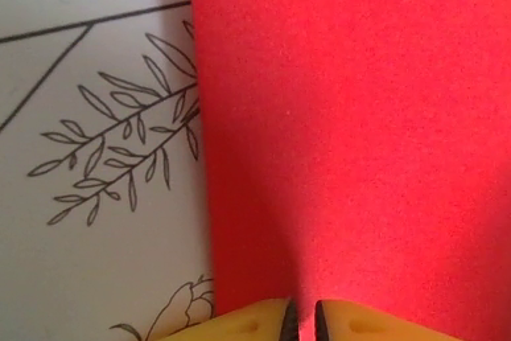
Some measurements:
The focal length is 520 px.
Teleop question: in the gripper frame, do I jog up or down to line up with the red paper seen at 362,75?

up

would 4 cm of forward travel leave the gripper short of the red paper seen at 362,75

no

